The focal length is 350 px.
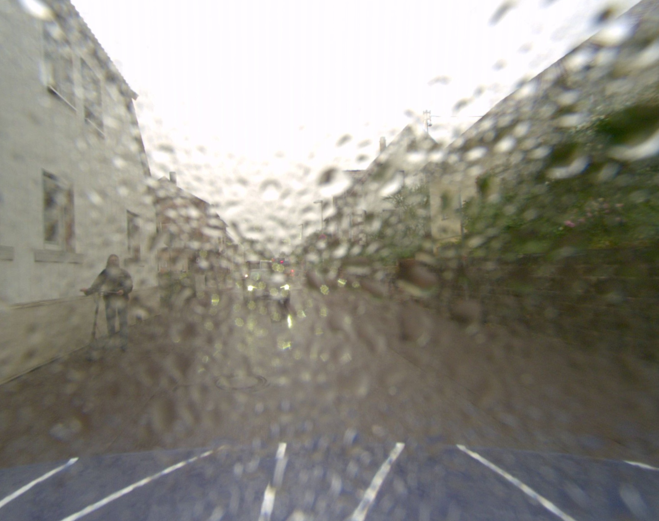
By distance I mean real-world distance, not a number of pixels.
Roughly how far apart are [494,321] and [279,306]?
788 cm

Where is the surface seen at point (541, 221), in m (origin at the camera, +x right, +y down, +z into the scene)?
(4.36, -0.81, 8.08)

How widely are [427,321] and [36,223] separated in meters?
8.38

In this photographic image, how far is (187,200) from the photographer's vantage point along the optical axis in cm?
3589

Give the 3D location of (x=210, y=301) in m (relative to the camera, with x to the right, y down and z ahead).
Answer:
(-5.71, 1.95, 15.69)

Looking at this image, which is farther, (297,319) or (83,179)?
(297,319)

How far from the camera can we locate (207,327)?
29.8 ft

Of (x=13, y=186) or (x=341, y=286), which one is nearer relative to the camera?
(x=13, y=186)

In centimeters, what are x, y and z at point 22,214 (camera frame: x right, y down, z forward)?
(-441, -67, 445)

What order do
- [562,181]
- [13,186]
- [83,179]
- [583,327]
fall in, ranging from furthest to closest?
[562,181]
[83,179]
[583,327]
[13,186]

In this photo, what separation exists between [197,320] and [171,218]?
29224 mm

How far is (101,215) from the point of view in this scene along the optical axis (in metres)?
6.95

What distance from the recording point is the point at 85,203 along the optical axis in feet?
20.5

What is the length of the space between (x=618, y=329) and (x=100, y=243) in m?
8.98

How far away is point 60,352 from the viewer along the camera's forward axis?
510cm

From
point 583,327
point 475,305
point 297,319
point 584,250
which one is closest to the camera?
point 583,327

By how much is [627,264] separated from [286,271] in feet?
118

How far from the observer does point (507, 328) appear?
728cm

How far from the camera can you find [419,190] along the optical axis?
23.1 m

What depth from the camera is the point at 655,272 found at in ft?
15.9

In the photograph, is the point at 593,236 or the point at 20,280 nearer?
the point at 20,280

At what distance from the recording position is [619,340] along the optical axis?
5.26m

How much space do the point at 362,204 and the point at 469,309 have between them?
18.3 m
